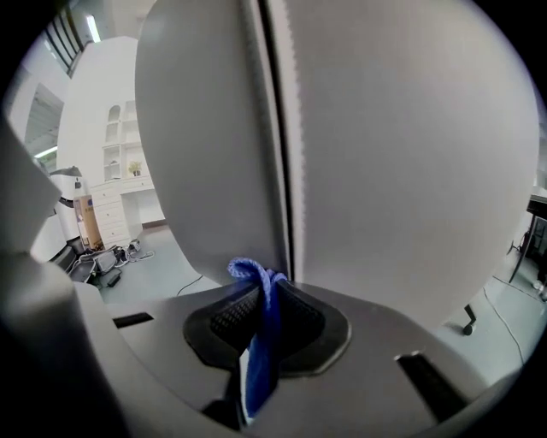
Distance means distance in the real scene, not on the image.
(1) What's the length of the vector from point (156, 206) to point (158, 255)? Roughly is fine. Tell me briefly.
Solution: They're about 109 cm apart.
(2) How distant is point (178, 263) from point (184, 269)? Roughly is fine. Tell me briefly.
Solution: 13 cm or so.
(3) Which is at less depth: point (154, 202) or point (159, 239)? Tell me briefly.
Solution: Point (159, 239).
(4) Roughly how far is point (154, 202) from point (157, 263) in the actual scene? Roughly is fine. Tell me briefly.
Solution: They're about 127 cm apart.
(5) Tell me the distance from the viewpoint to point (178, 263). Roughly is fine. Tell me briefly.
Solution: About 88 cm.
